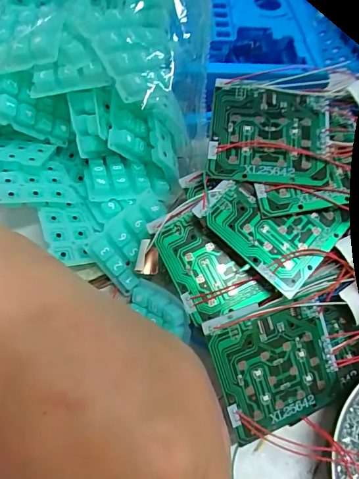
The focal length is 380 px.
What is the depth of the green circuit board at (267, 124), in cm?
24.0
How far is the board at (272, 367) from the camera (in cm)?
21.9
